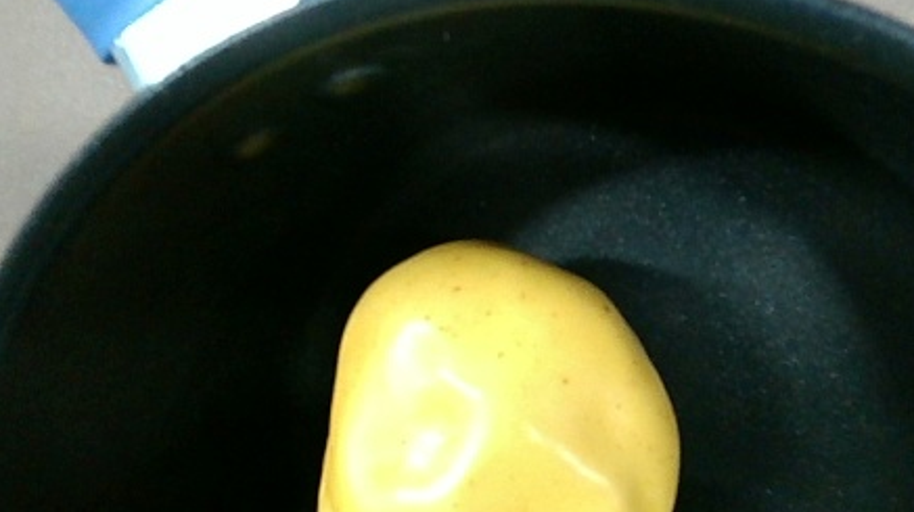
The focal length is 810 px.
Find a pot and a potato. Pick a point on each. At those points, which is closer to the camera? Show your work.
Pot: pixel (864, 354), depth ≈ 15.4 cm
Potato: pixel (494, 471), depth ≈ 12.3 cm
Comparison: 12.3 < 15.4
Closer to the camera: potato
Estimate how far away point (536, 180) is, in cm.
16.4
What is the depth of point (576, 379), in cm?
12.7
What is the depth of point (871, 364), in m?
0.154
